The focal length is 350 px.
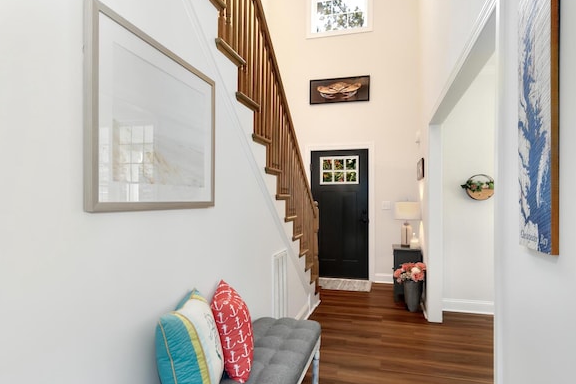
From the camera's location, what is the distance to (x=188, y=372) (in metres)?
1.24

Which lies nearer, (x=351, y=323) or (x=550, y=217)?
(x=550, y=217)

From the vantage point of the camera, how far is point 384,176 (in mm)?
5141

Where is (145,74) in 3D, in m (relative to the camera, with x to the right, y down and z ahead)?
(-0.53, -0.43, 1.32)

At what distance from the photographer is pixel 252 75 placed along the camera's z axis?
2361mm

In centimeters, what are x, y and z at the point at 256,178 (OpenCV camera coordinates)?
(-21, -9, 237)

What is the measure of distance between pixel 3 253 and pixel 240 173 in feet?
4.51

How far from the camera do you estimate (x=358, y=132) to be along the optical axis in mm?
5275

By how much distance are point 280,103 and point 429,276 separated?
229 cm

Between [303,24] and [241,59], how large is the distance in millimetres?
3971

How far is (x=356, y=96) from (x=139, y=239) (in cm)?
456

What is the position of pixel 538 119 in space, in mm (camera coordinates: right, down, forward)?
(742, -214, 1023)

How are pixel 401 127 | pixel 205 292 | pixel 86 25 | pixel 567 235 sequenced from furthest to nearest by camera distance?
pixel 401 127 > pixel 205 292 > pixel 86 25 > pixel 567 235

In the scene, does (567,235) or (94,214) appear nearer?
(567,235)

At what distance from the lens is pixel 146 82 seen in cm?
132

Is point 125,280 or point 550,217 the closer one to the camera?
point 550,217

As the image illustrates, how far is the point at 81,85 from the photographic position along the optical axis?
1056 mm

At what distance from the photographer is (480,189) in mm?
3667

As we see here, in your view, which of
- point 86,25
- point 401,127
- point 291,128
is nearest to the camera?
point 86,25

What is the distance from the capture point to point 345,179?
211 inches

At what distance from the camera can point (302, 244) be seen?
11.6 ft

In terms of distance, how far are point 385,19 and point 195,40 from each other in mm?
4367

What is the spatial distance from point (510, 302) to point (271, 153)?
1773 millimetres
